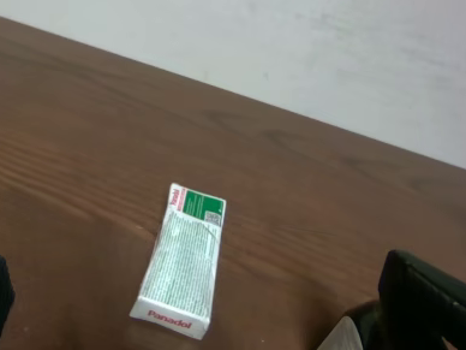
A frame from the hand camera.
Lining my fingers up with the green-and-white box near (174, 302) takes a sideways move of 0.8 cm left.
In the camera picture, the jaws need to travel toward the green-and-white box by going down.
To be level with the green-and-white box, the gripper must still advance 10.6 cm.
